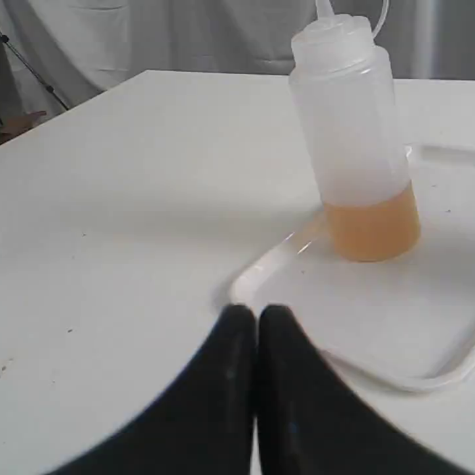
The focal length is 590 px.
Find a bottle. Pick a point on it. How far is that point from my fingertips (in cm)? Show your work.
Where the fingertips would meet: pixel (262, 352), depth ~ 12.1 cm
Bottle: pixel (342, 80), depth ~ 37.7 cm
Ahead = object depth - fingertip depth = 37.7 - 12.1 = 25.6 cm
Right of the fingertips ~ 5.6 cm
Down from the fingertips ~ -11.8 cm
Distance = sqrt(ahead**2 + right**2 + down**2) = sqrt(25.6**2 + 5.6**2 + (-11.8)**2) = 28.7 cm
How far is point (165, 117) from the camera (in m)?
0.909
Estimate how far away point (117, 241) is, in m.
0.588
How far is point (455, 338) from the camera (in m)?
0.377
